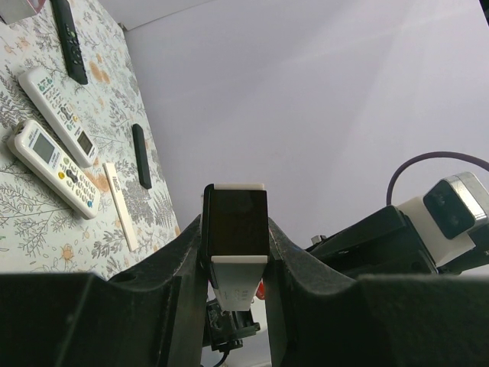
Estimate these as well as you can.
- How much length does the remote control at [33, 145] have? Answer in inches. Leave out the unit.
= 5.1
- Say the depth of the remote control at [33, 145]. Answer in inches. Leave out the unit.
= 11.9
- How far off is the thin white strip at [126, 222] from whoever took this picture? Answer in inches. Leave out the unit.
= 19.7
